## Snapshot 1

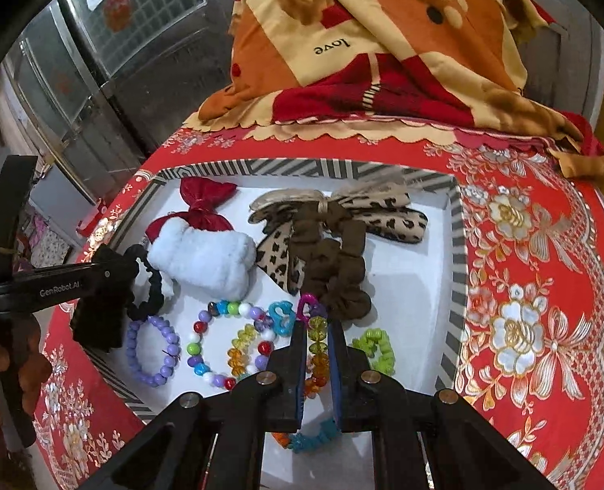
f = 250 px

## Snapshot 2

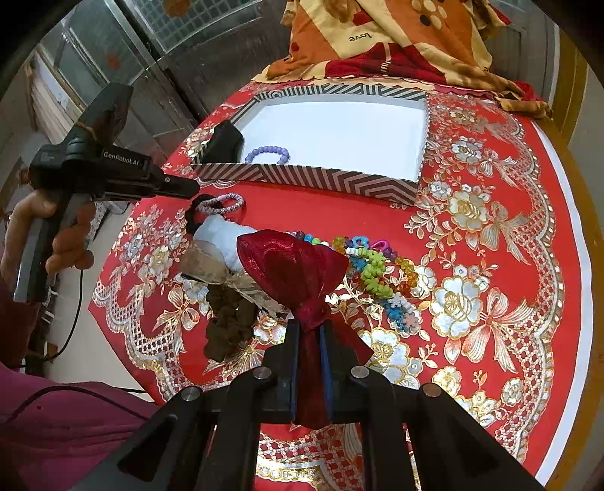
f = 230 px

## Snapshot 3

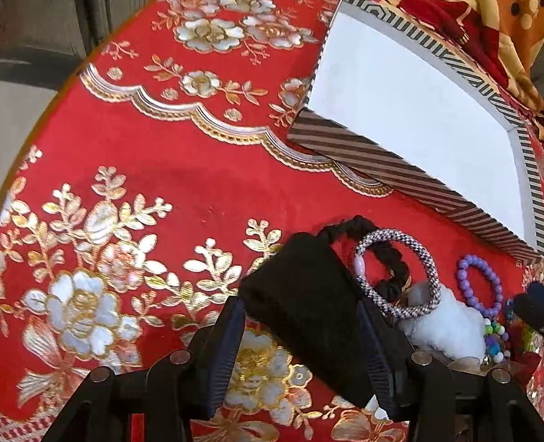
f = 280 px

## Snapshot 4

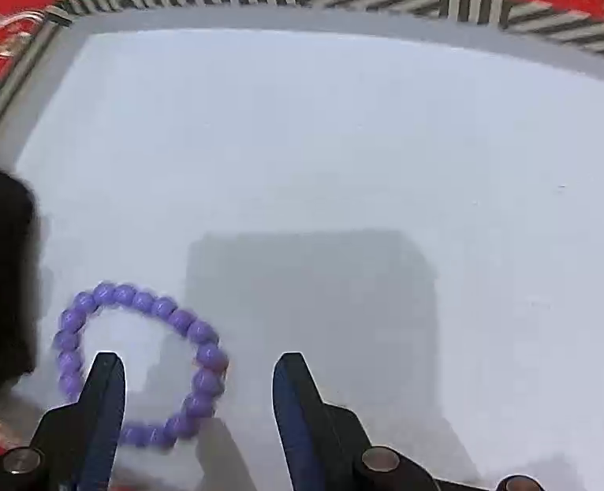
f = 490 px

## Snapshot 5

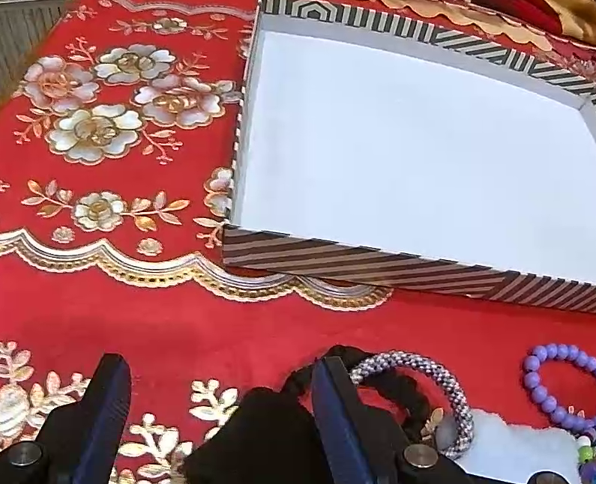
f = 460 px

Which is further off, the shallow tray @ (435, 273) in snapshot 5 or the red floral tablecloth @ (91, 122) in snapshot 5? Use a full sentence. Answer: Comparing how far the shallow tray @ (435, 273) in snapshot 5 and the red floral tablecloth @ (91, 122) in snapshot 5 are from the camera, the farther is the red floral tablecloth.
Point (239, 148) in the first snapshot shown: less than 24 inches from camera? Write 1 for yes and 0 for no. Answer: 1
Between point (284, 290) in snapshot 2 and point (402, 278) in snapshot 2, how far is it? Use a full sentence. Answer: The vector from point (402, 278) in snapshot 2 to point (284, 290) in snapshot 2 has a length of 4.5 inches.
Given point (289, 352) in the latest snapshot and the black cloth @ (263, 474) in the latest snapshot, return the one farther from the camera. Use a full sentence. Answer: Checking point (289, 352) in the latest snapshot against the black cloth @ (263, 474) in the latest snapshot, the farther from the camera turns out to be point (289, 352) in the latest snapshot.
